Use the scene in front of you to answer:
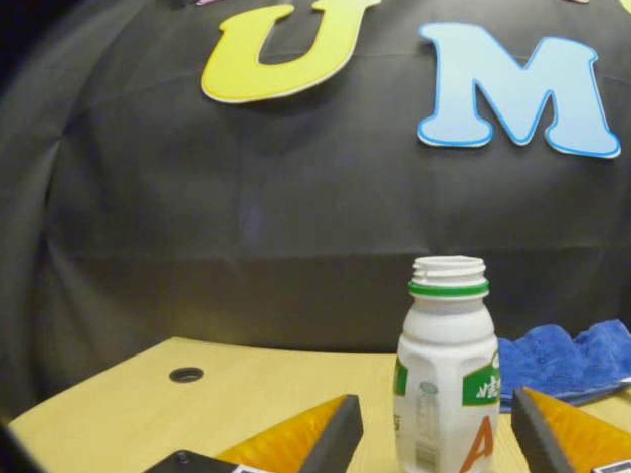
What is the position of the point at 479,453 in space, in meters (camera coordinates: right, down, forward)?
(0.071, 0.125, 0.111)

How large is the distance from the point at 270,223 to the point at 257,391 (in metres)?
0.286

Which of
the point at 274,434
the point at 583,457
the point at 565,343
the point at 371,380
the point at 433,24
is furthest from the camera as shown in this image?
the point at 433,24

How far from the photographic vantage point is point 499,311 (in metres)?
0.438

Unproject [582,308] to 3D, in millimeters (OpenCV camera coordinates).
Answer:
(460, 144, 407)

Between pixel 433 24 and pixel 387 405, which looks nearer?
pixel 387 405

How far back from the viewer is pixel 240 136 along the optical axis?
0.531m

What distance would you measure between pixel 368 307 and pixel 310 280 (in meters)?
0.104

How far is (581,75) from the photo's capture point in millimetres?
392

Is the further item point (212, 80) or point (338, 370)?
point (212, 80)

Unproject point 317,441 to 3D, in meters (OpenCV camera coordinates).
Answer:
(-0.006, 0.083, 0.096)

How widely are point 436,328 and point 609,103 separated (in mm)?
657

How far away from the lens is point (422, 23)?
462mm

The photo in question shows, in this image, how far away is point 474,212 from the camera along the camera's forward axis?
44.3 cm

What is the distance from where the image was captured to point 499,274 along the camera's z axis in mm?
436

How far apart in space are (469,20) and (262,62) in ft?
1.320

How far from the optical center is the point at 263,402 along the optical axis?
1.187 ft

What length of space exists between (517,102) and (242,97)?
18.85 inches

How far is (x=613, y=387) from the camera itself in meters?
0.205

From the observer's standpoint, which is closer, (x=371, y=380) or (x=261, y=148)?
(x=371, y=380)

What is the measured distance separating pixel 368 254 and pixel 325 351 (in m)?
0.208

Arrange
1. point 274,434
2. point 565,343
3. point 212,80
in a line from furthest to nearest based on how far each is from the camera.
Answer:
point 212,80 → point 565,343 → point 274,434

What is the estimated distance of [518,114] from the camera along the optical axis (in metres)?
0.422
